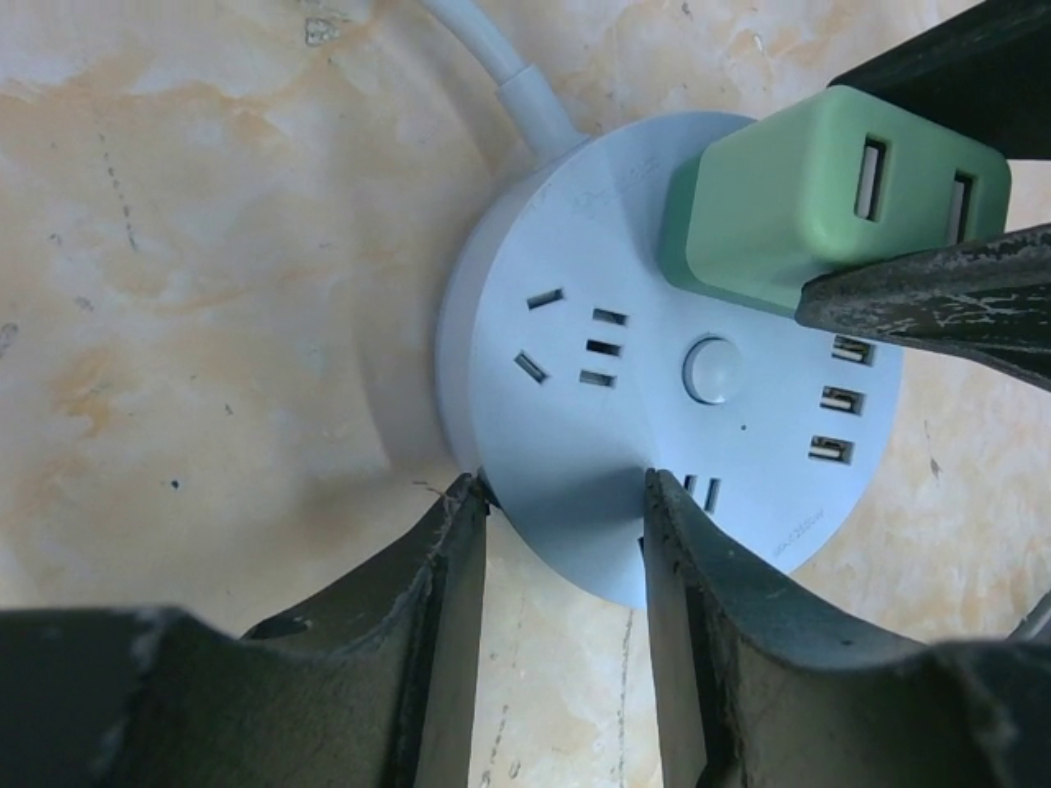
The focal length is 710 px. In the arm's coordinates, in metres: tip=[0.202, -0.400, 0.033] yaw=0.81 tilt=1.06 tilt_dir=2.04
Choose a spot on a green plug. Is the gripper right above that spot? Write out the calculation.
Green plug: at (844, 184)
Going straight down, the gripper lands at: (563, 486)
Error right in the image ≈ 0.007 m
Error up in the image ≈ 0.044 m
Image right, in the arm's axes = (cos(yaw), sin(yaw)) = (cos(0.81), sin(0.81)) = (0.689, 0.724)
Image up, in the arm's axes = (-sin(yaw), cos(yaw)) = (-0.724, 0.689)
Move = error right × image right + error up × image up = 0.007 × (0.689, 0.724) + 0.044 × (-0.724, 0.689) = (-0.027, 0.035) m
Goal = tip + move = (0.202, -0.400) + (-0.027, 0.035) = (0.175, -0.365) m
Distance to move = √((-0.027)² + 0.035²) = 0.044 m
Lined up (within 0.02 m)? 0.044 ≥ 0.02, so no
